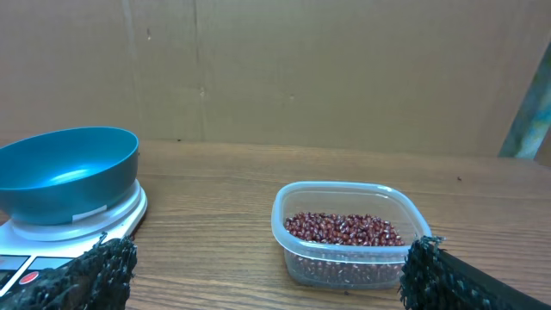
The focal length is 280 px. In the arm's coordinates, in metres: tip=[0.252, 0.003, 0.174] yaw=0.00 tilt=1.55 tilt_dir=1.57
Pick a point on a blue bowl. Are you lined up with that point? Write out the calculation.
Blue bowl: pixel (70, 167)
Going straight down, the gripper lands: below the picture
Error right in the picture ≈ -0.291 m
Error up in the picture ≈ 0.281 m
Picture right, in the arm's axes = (cos(yaw), sin(yaw)) = (cos(0.00), sin(0.00)) = (1.000, 0.000)
Picture up, in the arm's axes = (-sin(yaw), cos(yaw)) = (0.000, 1.000)
Move = error right × picture right + error up × picture up = -0.291 × (1.000, 0.000) + 0.281 × (0.000, 1.000) = (-0.291, 0.281) m
Goal = tip + move = (0.252, 0.003) + (-0.291, 0.281) = (-0.039, 0.284) m
Length of the move = √((-0.291)² + 0.281²) = 0.405 m
Lined up (within 0.02 m)? 0.405 ≥ 0.02, so no
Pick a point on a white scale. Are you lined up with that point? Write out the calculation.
White scale: pixel (39, 248)
Going straight down, the gripper lands: below the picture
Error right in the picture ≈ -0.252 m
Error up in the picture ≈ 0.158 m
Picture right, in the arm's axes = (cos(yaw), sin(yaw)) = (cos(0.00), sin(0.00)) = (1.000, 0.000)
Picture up, in the arm's axes = (-sin(yaw), cos(yaw)) = (0.000, 1.000)
Move = error right × picture right + error up × picture up = -0.252 × (1.000, 0.000) + 0.158 × (0.000, 1.000) = (-0.252, 0.158) m
Goal = tip + move = (0.252, 0.003) + (-0.252, 0.158) = (0.000, 0.161) m
Length of the move = √((-0.252)² + 0.158²) = 0.297 m
Lined up (within 0.02 m)? 0.297 ≥ 0.02, so no
